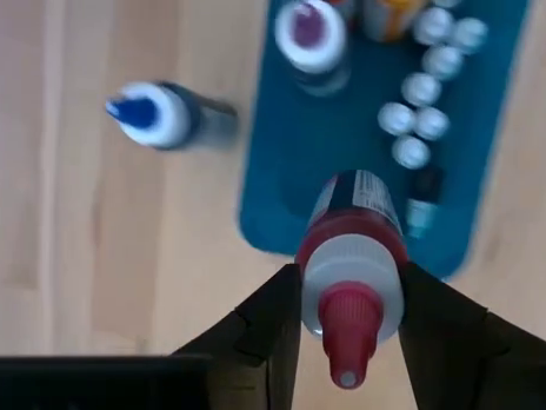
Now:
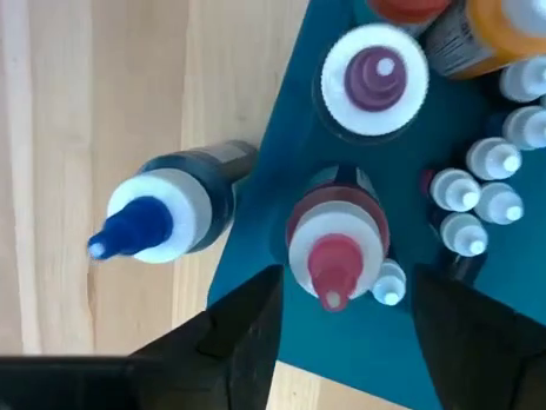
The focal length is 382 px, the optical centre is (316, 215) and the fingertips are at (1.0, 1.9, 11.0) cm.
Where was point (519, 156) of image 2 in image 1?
[437, 84]
